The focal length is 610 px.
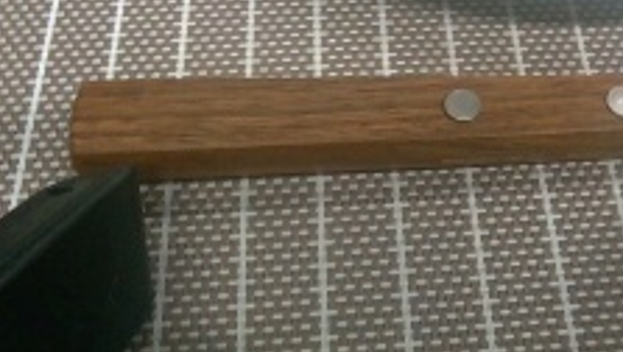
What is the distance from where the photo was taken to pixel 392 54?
0.115 m

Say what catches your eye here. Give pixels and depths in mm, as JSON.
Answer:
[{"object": "knife", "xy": [378, 124], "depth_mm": 96}]

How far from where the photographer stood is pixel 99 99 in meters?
0.100

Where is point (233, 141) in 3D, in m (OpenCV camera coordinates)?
(-0.012, -0.005, 0.097)

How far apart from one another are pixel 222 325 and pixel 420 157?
0.135ft

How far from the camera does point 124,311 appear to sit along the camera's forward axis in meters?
0.081

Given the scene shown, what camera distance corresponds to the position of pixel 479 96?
0.320 feet

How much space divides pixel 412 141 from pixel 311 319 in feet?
0.106

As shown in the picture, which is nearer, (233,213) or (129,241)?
(129,241)

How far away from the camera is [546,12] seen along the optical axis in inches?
4.57

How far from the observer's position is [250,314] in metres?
0.097

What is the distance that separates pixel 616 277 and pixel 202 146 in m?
0.069

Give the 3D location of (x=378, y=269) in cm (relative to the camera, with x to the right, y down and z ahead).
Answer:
(1.1, 1.5, 9.8)

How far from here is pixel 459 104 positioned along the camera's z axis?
0.096m

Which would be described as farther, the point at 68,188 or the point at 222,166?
the point at 222,166

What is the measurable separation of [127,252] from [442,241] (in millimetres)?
48

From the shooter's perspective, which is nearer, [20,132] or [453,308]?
[453,308]

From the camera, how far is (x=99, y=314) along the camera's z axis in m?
0.076
